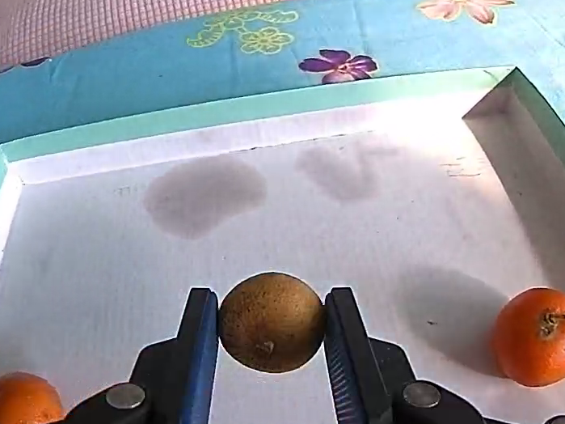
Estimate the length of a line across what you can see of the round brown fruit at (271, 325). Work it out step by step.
Physical size ≈ 2.5 cm
Edges: (268, 373), (275, 271)
Apparent size = √((275 - 268)² + (373 - 271)²) = 102 px
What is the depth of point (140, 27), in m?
0.410
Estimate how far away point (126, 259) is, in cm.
22.0
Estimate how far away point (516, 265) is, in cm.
19.1
